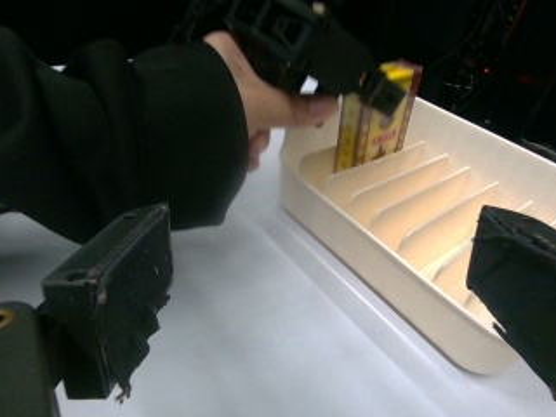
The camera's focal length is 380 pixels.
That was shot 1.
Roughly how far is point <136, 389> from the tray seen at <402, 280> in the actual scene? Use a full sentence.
The actual distance between point <136, 389> and the tray seen at <402, 280> is close to 171 mm.
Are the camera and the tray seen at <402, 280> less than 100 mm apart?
Nope.
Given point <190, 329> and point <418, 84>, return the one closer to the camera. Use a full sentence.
Checking point <190, 329> against point <418, 84>, the one with less depth is point <190, 329>.
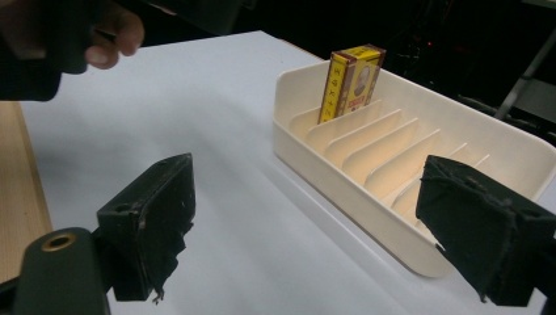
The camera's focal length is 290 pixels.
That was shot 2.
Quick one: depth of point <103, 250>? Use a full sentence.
The picture puts point <103, 250> at a depth of 62 mm.
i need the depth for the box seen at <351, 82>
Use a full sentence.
The distance between the lens and the box seen at <351, 82> is 280 mm.
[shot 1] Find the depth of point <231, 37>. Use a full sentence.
Point <231, 37> sits 212 mm from the camera.
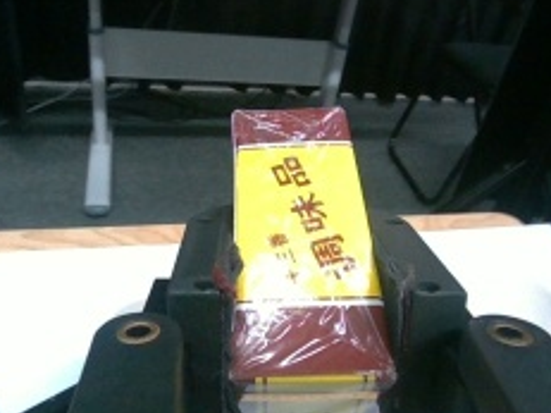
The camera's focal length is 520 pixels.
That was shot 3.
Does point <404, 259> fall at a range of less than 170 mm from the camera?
Yep.
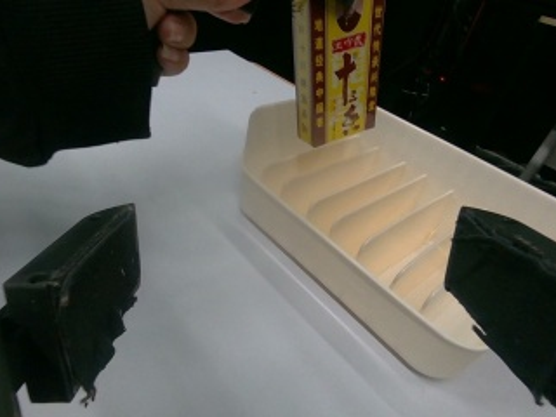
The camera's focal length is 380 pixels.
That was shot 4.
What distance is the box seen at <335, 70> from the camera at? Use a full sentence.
The distance between the lens and the box seen at <335, 70> is 263 mm.
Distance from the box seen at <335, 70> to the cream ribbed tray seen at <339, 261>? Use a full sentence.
The Euclidean distance from the cream ribbed tray seen at <339, 261> to the box seen at <335, 70> measures 131 mm.
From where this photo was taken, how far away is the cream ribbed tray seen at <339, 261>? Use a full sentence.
Relative to the camera, the cream ribbed tray seen at <339, 261> sits at a depth of 259 mm.
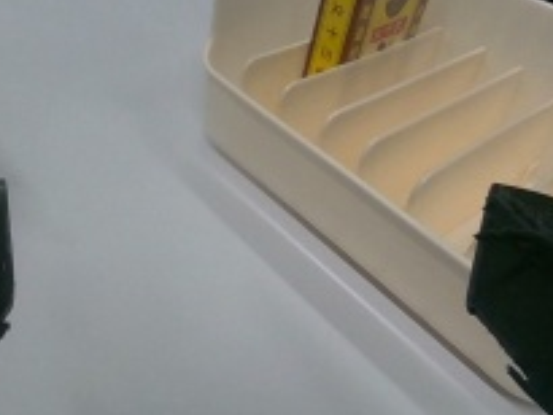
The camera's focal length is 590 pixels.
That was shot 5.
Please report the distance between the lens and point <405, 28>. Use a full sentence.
The camera's distance to point <405, 28> comes out to 310 mm.
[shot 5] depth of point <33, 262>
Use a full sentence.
Along the camera's viewing axis, point <33, 262> is 246 mm out.
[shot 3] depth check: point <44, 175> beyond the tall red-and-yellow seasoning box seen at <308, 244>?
Yep.
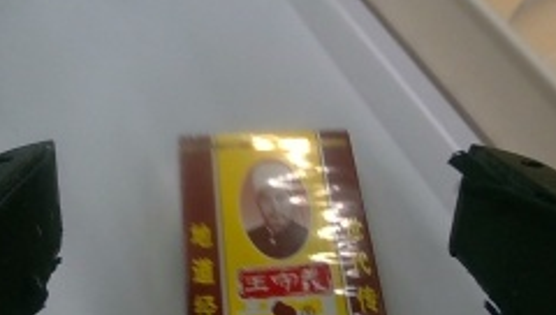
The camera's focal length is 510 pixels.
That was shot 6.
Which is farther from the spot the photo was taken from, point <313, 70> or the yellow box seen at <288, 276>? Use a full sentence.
Looking at point <313, 70> and the yellow box seen at <288, 276>, the one further back is point <313, 70>.
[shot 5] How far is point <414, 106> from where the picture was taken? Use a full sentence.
Point <414, 106> sits 298 mm from the camera.
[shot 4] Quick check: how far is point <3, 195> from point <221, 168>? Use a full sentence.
The real-world distance between point <3, 195> and point <221, 168> is approximately 199 mm.
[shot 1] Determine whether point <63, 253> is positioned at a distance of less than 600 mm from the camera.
Yep.
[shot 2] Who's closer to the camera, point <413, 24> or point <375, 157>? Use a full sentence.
In the comparison between point <413, 24> and point <375, 157>, the closer to the camera is point <375, 157>.
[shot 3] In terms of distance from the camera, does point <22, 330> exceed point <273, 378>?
Yep.
